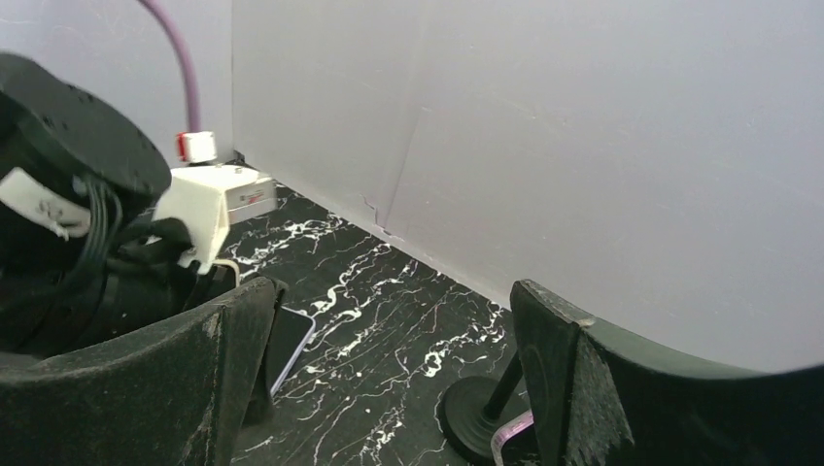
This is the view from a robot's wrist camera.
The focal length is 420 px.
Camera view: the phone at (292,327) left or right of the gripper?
Left

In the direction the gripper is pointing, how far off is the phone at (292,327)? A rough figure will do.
0.17 m

